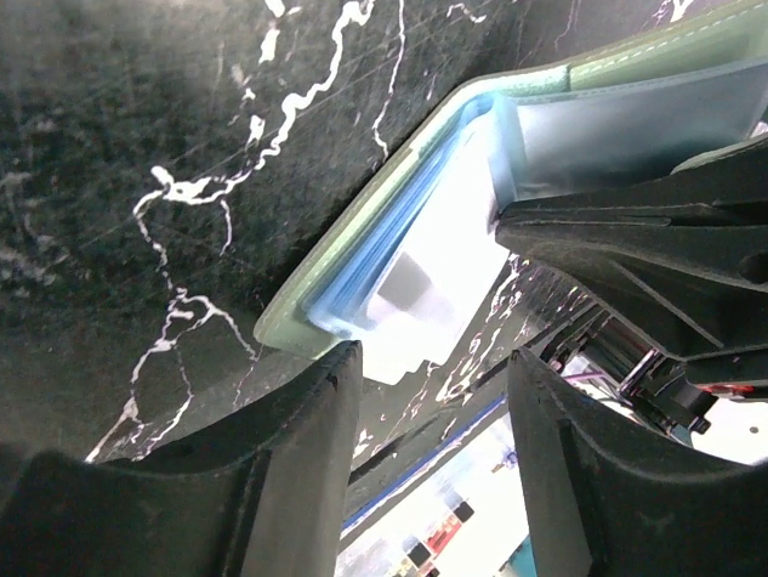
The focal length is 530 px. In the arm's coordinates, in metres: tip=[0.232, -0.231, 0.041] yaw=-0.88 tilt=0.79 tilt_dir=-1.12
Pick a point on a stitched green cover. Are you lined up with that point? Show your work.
Stitched green cover: pixel (751, 29)
Where the gripper would land if lowered straight down: (378, 301)
Gap right in the image ≈ 0.093 m
Gap up in the image ≈ 0.063 m
Image right, in the arm's axes = (cos(yaw), sin(yaw)) = (cos(-0.88), sin(-0.88)) = (0.637, -0.771)
Image up, in the arm's axes = (-sin(yaw), cos(yaw)) = (0.771, 0.637)
Move = gap right * image right + gap up * image up = 0.093 * (0.637, -0.771) + 0.063 * (0.771, 0.637) = (0.108, -0.032) m
Goal = tip + move = (0.232, -0.231) + (0.108, -0.032) = (0.340, -0.263) m
Length of the move = sqrt(0.108^2 + (-0.032)^2) = 0.113 m
Lined up (within 0.02 m)? 0.113 >= 0.02, so no
